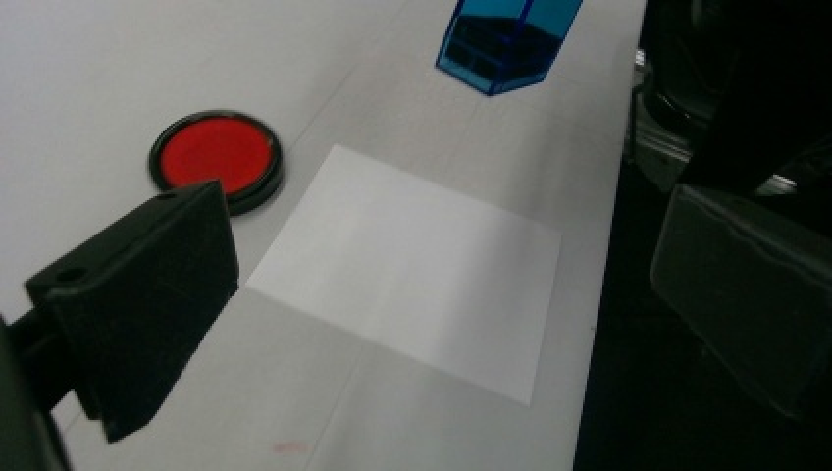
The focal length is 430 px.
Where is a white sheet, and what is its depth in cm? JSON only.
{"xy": [413, 269], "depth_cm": 22.8}
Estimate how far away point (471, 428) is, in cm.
19.1
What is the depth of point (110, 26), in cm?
28.7
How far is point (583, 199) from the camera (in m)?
0.275
